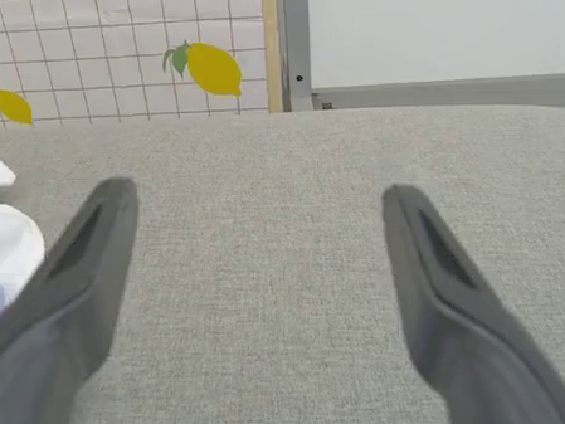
Operator: In this picture, how far from the camera is point x=461, y=126? No need to be exact.
Robot: That's 43 cm.
Operator: Can you tell if point x=43, y=200 is more than 75 cm away from the camera? True or false?
Robot: false
Operator: Depth estimate for point x=336, y=376, please. No need to be exact.
Robot: It's about 26 cm away.
